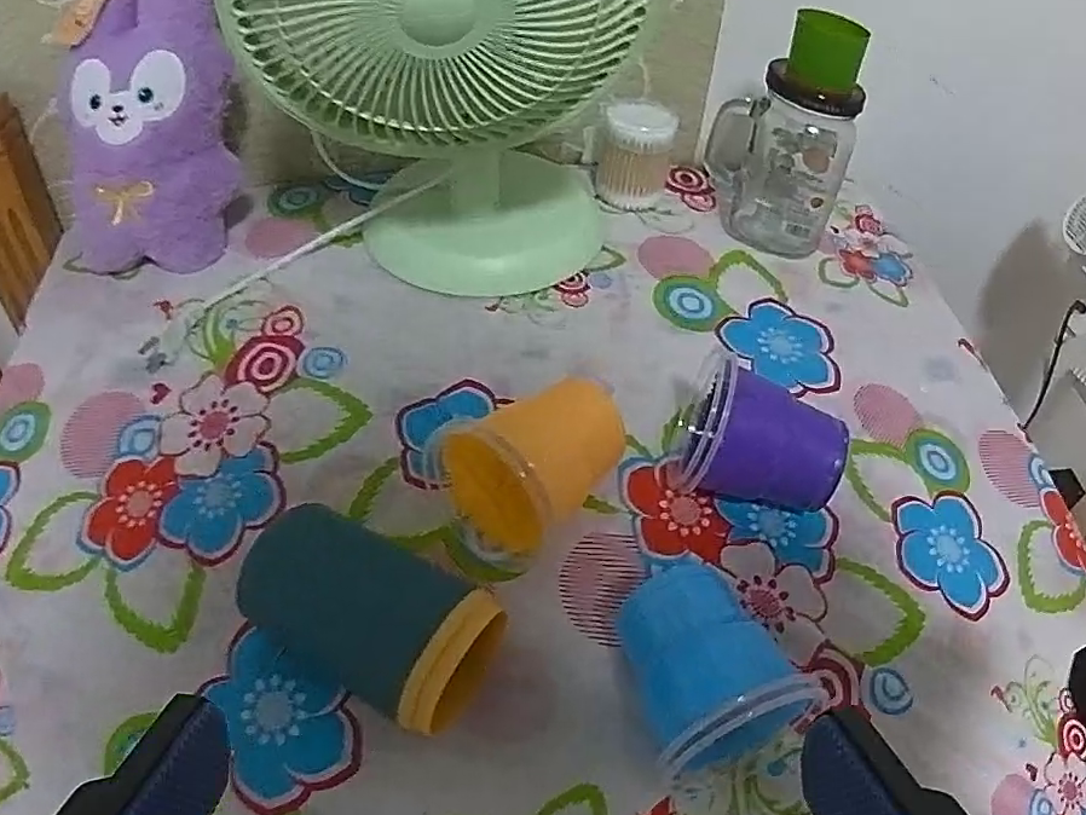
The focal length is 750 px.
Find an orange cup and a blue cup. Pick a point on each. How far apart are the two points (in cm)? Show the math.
Orange cup: pixel (521, 466), depth ~ 31.5 cm
Blue cup: pixel (717, 678), depth ~ 26.9 cm
Difference in the image plane ~ 11.0 cm
Depth difference = 31.5 - 26.9 = 4.6 cm
Straight-line distance = sqrt(difference in the image plane**2 + depth difference**2) = sqrt(11.0**2 + 4.6**2) = 11.9 cm
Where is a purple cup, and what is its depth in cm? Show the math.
Location: (750, 439)
Edges: (735, 499), (787, 391)
Size in the image = sqrt((787 - 735)**2 + (499 - 391)**2) = 120 px
True size ~ 6.1 cm
Distance from the camera = focal length * true size / size in the image = 750 * 6.1 / 120 = 38.1 cm
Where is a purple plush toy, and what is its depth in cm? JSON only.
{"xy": [159, 177], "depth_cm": 43.6}
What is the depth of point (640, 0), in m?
0.306
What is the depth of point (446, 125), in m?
0.349
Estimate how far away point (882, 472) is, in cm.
41.3
